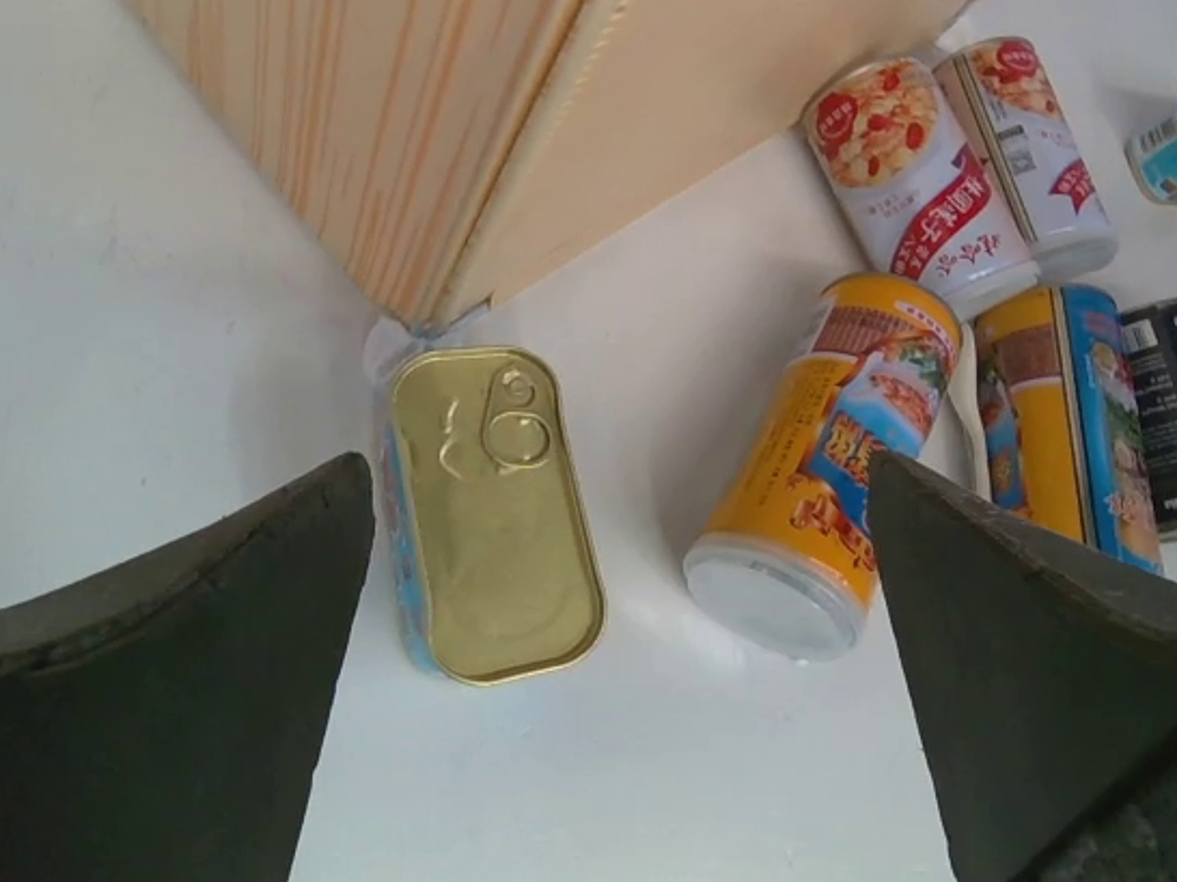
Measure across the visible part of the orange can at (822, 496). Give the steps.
True size: about 15.4 cm
Opposite edges: (750, 640), (926, 289)
Size in pixels = sqrt((926 - 750)^2 + (640 - 289)^2) = 393 px
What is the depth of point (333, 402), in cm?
29.4
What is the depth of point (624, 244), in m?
0.367
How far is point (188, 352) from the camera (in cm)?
28.0
